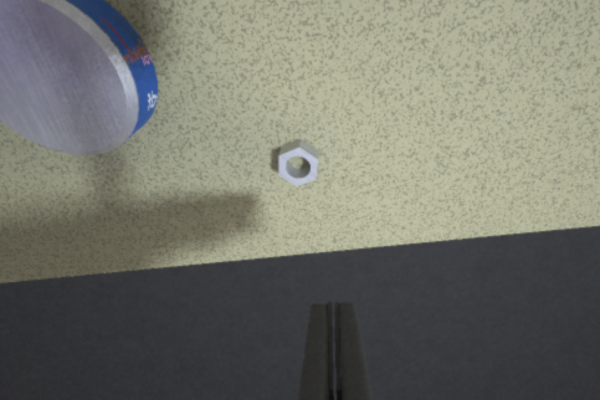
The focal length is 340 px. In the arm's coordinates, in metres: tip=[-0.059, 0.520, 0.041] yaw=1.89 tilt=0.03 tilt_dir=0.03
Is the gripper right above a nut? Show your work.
Nut: at (293, 172)
Where the gripper would land: (331, 169)
Offset right in the image ≈ -0.027 m
Offset up in the image ≈ 0.002 m
Image right, in the arm's axes = (cos(yaw), sin(yaw)) = (cos(1.89), sin(1.89)) = (-0.314, 0.949)
Image up, in the arm's axes = (-sin(yaw), cos(yaw)) = (-0.949, -0.314)
Move = offset right × image right + offset up × image up = -0.027 × (-0.314, 0.949) + 0.002 × (-0.949, -0.314) = (0.007, -0.026) m
Target = tip + move = (-0.059, 0.520) + (0.007, -0.026) = (-0.052, 0.494) m
Distance to move = √(0.007² + (-0.026)²) = 0.027 m
Lined up (within 0.02 m)? 0.027 ≥ 0.02, so no
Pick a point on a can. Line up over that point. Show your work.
Can: at (52, 62)
Where the gripper would land: (331, 169)
Offset right in the image ≈ -0.134 m
Offset up in the image ≈ 0.081 m
Image right, in the arm's axes = (cos(yaw), sin(yaw)) = (cos(1.89), sin(1.89)) = (-0.314, 0.949)
Image up, in the arm's axes = (-sin(yaw), cos(yaw)) = (-0.949, -0.314)
Move = offset right × image right + offset up × image up = -0.134 × (-0.314, 0.949) + 0.081 × (-0.949, -0.314) = (-0.035, -0.153) m
Target = tip + move = (-0.059, 0.520) + (-0.035, -0.153) = (-0.094, 0.367) m
Distance to move = √((-0.035)² + (-0.153)²) = 0.157 m
Lined up already (within 0.02 m)? 0.157 ≥ 0.02, so no
